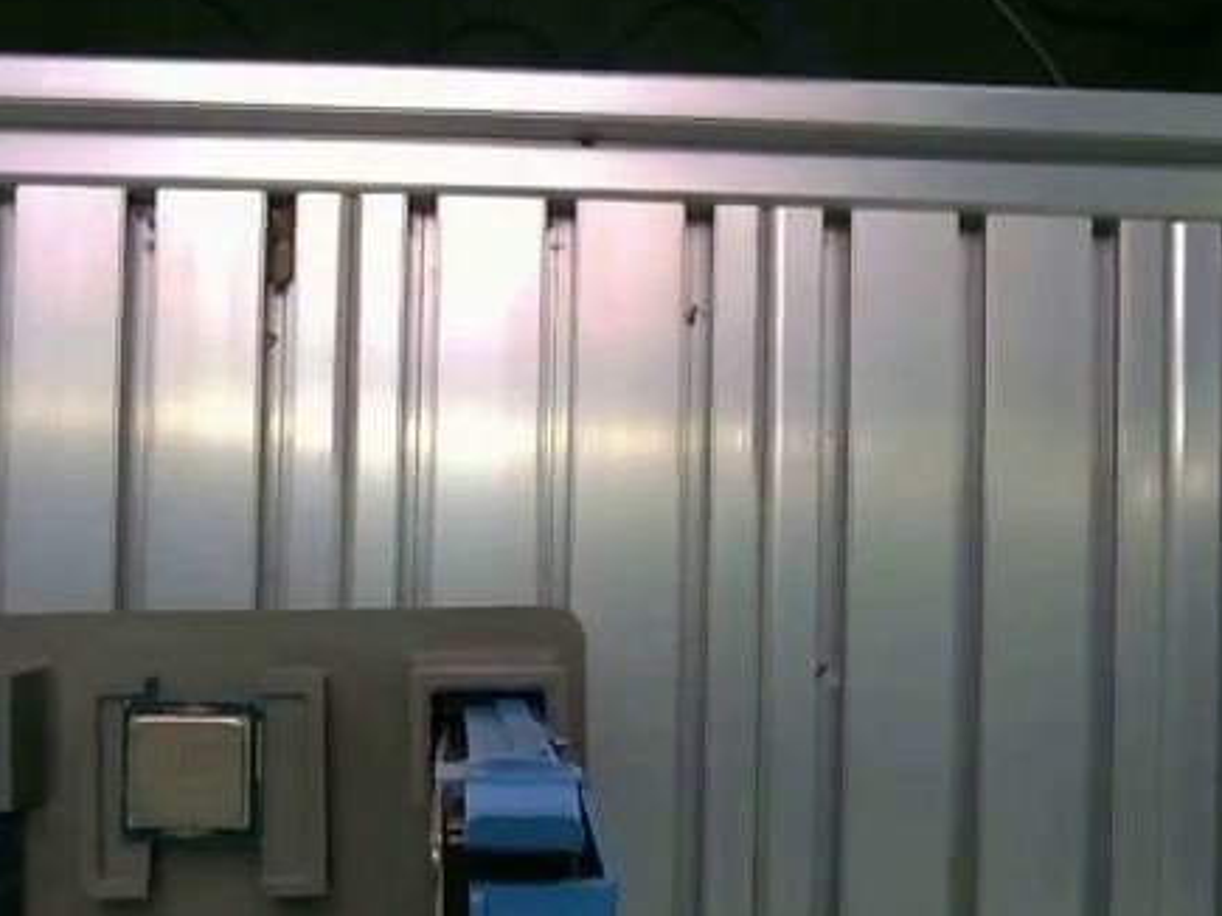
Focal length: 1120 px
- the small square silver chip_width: 0.033 m
